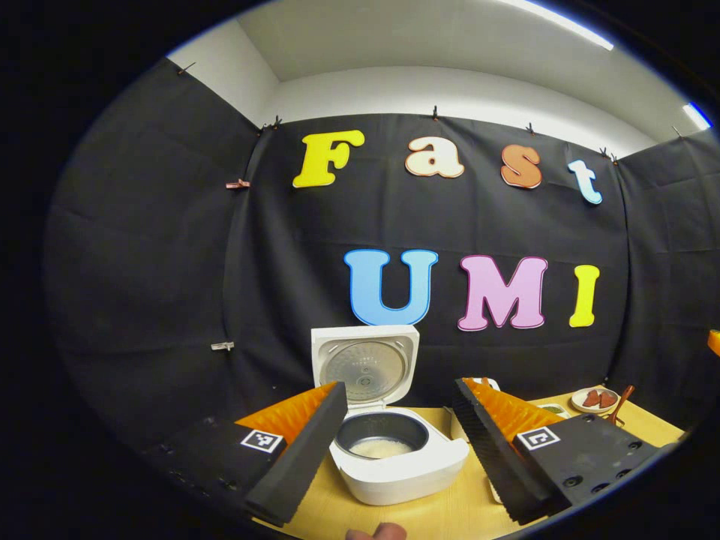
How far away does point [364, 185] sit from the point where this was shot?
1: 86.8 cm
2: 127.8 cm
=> 1: 86.8 cm
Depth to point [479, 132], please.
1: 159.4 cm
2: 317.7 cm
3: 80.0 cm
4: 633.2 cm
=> 3: 80.0 cm
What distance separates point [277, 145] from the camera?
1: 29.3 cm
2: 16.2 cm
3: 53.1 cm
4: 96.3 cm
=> 4: 96.3 cm
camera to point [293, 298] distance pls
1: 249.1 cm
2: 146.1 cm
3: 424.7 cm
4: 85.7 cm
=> 4: 85.7 cm
